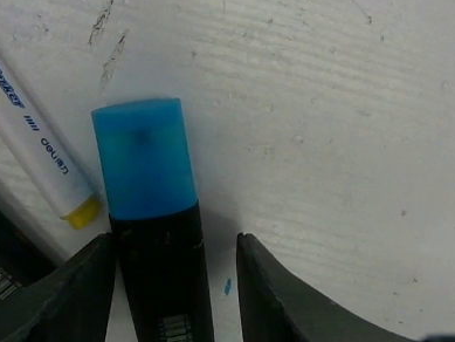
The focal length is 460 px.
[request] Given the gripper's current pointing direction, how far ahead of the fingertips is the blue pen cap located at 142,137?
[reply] about 0.4 inches
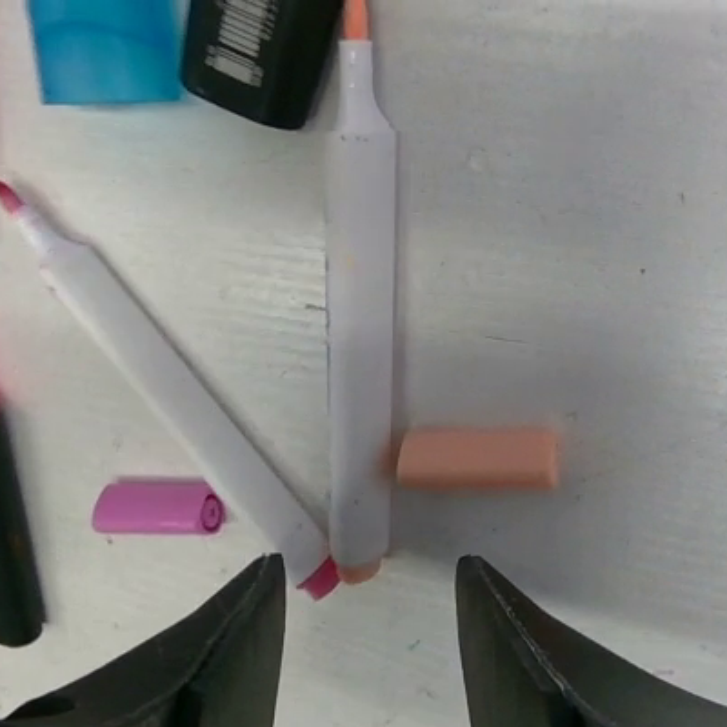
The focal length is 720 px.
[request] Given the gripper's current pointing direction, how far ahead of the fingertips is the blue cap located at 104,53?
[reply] about 1.9 inches
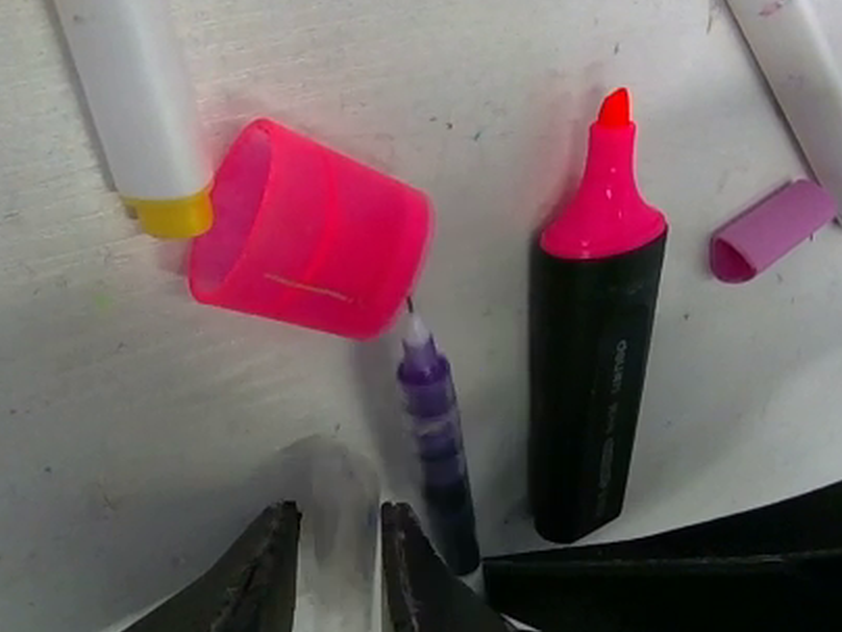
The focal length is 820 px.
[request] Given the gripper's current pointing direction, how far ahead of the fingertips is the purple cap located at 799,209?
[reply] about 2.8 inches
